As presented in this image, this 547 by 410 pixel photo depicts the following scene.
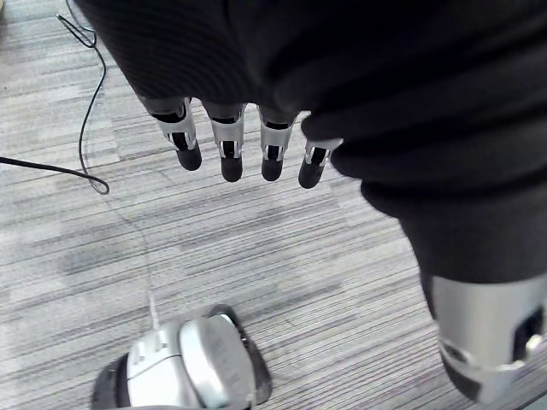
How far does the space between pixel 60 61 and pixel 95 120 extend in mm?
216

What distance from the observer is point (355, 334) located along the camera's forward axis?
51.6 centimetres

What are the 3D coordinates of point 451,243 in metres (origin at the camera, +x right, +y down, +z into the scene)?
(0.047, 0.009, 0.072)

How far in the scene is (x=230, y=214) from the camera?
1.901ft

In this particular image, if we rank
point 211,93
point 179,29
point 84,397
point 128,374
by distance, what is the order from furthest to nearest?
point 84,397
point 128,374
point 211,93
point 179,29

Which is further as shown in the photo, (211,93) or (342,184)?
(342,184)

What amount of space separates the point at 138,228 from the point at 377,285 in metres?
0.523

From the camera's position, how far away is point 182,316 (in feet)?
1.613

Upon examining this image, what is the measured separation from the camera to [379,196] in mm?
57

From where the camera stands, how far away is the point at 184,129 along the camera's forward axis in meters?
0.138

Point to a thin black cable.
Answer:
(83, 128)

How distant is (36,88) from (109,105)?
184 mm

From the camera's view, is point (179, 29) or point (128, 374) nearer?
point (179, 29)

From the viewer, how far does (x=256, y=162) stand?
63.2 centimetres

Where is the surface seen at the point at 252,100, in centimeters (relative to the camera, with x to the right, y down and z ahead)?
(-0.9, -3.4, 7.9)

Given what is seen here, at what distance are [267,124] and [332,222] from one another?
49.9cm

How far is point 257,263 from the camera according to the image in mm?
546

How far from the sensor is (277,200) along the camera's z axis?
0.604 meters
